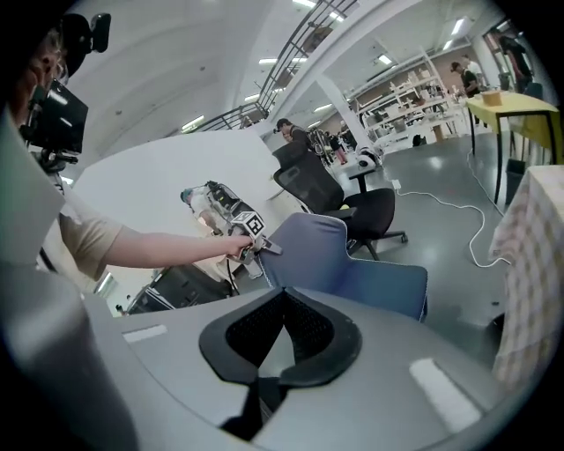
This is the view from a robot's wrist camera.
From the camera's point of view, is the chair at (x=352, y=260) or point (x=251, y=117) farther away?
point (x=251, y=117)

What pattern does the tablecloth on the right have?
A checked pattern

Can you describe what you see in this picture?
I see a large, bright workshop-like room where someone at the left reaches toward a blue chair with a handheld device, with a black office chair, a yellow table and other people further back.

